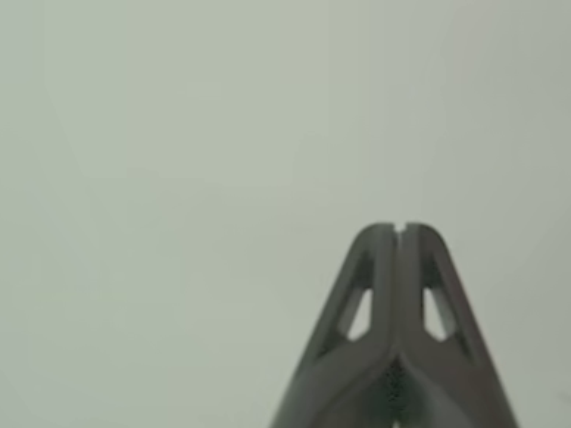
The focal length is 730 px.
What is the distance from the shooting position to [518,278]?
0.742m

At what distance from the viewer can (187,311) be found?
794mm

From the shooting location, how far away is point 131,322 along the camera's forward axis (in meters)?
0.808

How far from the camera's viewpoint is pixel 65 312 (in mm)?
806

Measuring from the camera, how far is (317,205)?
716mm

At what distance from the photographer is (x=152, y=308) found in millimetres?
798

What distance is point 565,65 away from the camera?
0.619 metres

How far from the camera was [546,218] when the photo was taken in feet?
2.302

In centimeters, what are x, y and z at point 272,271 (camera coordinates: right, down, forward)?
(-1.2, 5.9, 76.0)

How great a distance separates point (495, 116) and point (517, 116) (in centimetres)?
2.1

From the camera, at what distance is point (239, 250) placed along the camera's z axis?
0.752m

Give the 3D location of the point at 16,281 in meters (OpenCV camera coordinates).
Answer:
(-0.269, 0.068, 0.789)

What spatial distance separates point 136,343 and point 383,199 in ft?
1.051

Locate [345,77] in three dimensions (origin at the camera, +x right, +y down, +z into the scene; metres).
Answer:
(0.053, -0.124, 0.645)

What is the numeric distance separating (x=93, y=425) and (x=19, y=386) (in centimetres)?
9.4
